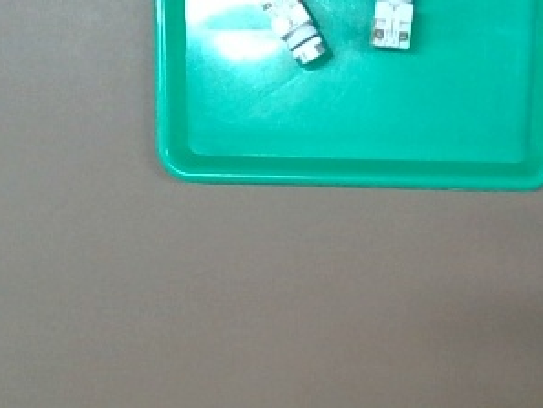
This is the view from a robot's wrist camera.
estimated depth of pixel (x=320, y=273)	63.3 cm
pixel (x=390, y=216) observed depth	61.6 cm
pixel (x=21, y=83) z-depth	64.3 cm
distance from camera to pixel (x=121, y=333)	66.8 cm
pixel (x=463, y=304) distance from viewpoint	61.9 cm
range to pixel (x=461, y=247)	61.2 cm
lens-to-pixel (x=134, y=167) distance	64.1 cm
